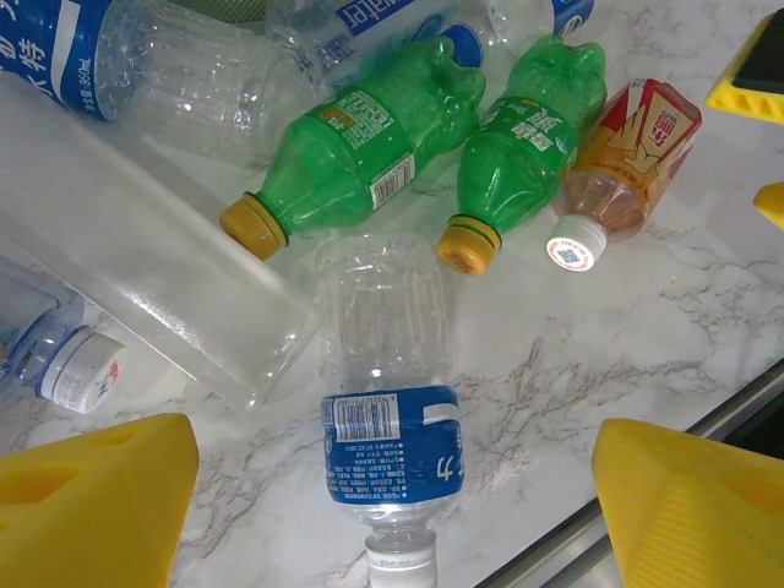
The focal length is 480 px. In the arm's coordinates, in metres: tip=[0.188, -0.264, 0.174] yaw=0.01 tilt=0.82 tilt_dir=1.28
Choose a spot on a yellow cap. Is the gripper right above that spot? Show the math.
Yellow cap: pixel (249, 223)
Where the gripper would land: (300, 424)
Gap right in the picture ≈ -0.033 m
Gap up in the picture ≈ 0.090 m
Picture right, in the arm's axes = (cos(yaw), sin(yaw)) = (cos(0.01), sin(0.01)) = (1.000, 0.010)
Picture up, in the arm's axes = (-sin(yaw), cos(yaw)) = (-0.010, 1.000)
Move = gap right × picture right + gap up × picture up = -0.033 × (1.000, 0.010) + 0.090 × (-0.010, 1.000) = (-0.034, 0.090) m
New position = tip + move = (0.188, -0.264) + (-0.034, 0.090) = (0.154, -0.174) m
Distance to move = √((-0.034)² + 0.090²) = 0.096 m
Lined up (within 0.02 m)? 0.096 ≥ 0.02, so no
